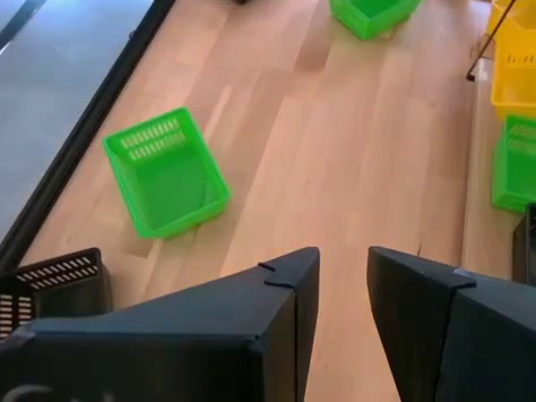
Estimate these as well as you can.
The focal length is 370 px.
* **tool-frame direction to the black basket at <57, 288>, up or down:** down
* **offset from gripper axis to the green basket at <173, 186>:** 20 cm to the left, 9 cm down
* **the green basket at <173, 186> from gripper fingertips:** 43 cm
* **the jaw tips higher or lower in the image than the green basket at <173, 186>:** lower
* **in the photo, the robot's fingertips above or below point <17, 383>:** above
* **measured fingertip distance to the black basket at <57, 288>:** 45 cm
